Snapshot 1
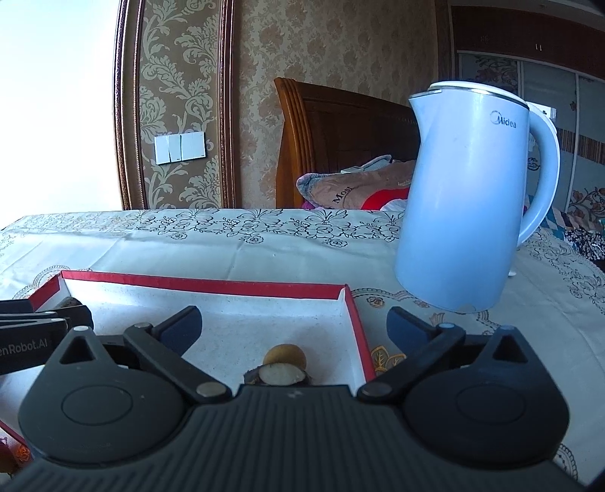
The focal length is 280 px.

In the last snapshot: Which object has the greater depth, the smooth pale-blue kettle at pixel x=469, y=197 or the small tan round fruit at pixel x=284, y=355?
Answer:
The smooth pale-blue kettle
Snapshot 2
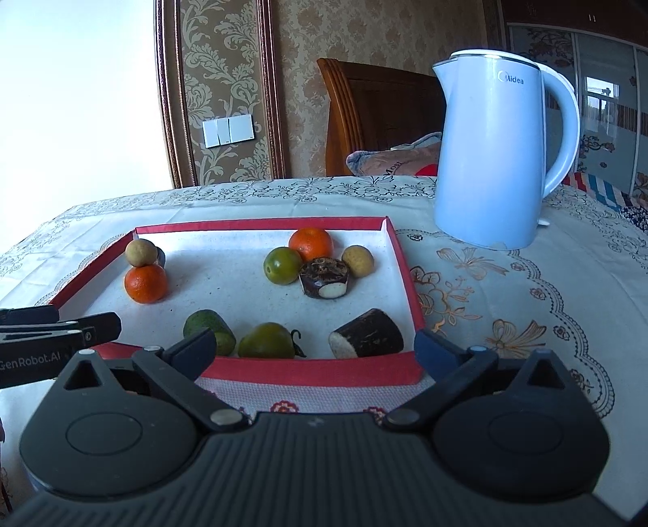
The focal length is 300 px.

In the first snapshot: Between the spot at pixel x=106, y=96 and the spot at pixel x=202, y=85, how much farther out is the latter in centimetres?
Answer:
18.6 cm
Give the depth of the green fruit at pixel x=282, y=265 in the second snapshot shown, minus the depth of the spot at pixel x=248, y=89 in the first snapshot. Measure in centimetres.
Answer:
-72.1 cm
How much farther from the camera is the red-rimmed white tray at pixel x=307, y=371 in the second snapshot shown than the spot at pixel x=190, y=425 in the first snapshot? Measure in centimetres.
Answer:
12.1 cm
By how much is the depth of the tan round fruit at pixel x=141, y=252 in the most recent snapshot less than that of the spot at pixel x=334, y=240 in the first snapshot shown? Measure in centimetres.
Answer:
17.1 cm
